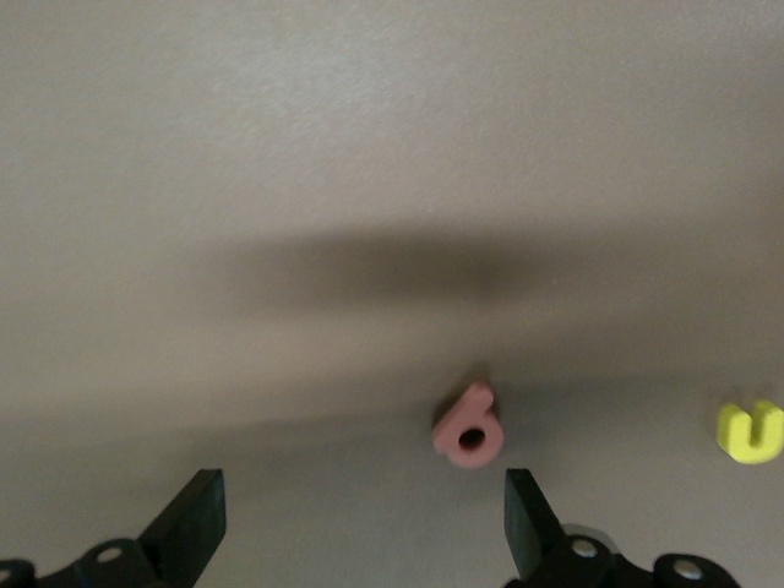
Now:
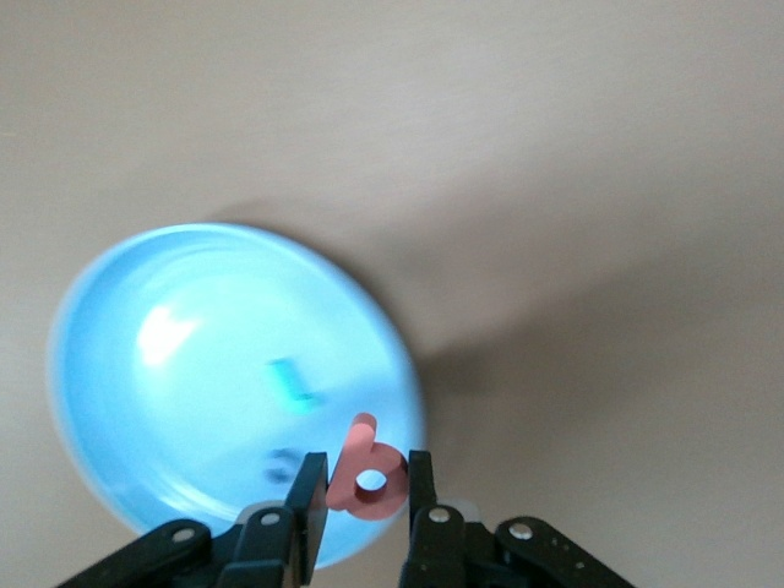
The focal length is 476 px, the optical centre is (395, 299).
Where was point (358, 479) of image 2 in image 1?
moved
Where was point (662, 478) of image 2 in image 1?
[111, 440]
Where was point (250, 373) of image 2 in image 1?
out of view
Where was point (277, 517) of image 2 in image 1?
on the gripper
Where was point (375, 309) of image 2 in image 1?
out of view
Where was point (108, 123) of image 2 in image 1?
out of view
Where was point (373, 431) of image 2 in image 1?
moved
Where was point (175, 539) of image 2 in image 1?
on the gripper
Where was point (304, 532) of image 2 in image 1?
on the gripper
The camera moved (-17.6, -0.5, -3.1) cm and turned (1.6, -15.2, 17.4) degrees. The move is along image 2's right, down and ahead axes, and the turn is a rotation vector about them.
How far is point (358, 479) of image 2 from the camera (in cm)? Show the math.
Match in image 1: it moved, so can't triangulate
Estimated depth ≈ 15.0 cm
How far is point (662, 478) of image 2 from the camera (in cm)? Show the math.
Match in image 1: (111, 440)
Lens distortion: small
With the camera's turn undone = (111, 440) rotated by (-1.6, 15.2, -17.4) degrees = (308, 494)
Disparity in x = 308 − 662 = -354 px
Pixels from centre = 308 − 395 = -87 px
Depth = (focal length × move right − pixels from centre × move ahead) / disparity = (476 × (-17.6) − (-87) × (-3.1)) / (-354) = (-8377.6 − 269.7) / (-354) = -8647.3 / (-354) = 24.4 cm
